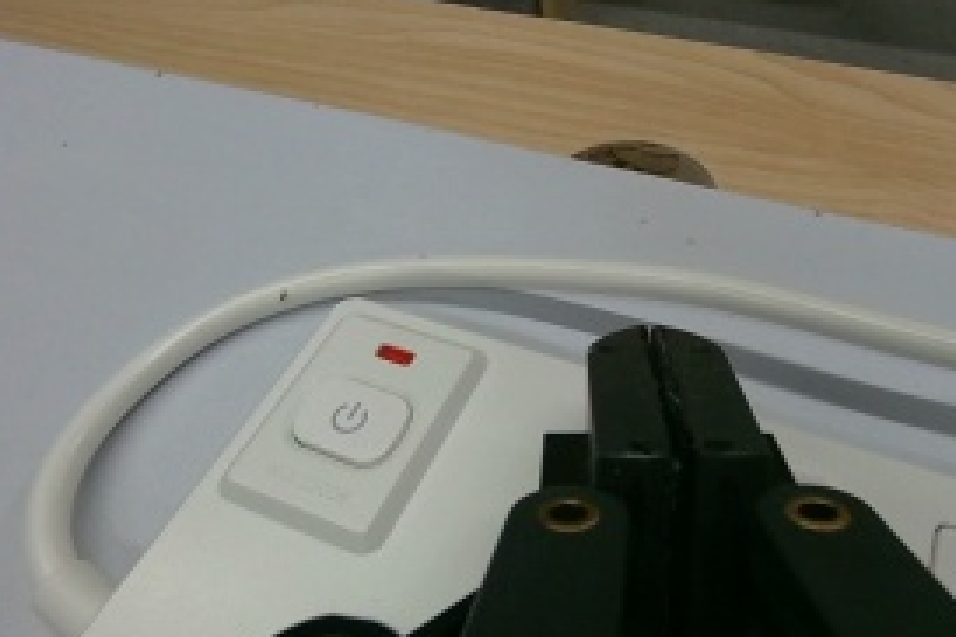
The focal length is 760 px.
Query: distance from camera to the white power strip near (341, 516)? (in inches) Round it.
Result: 4 inches
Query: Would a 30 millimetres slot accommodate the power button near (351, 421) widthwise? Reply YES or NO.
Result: YES
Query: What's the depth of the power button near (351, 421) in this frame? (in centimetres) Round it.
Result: 12 centimetres
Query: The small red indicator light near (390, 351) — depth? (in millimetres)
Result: 129 millimetres
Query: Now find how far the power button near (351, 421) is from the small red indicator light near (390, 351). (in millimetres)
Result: 15 millimetres
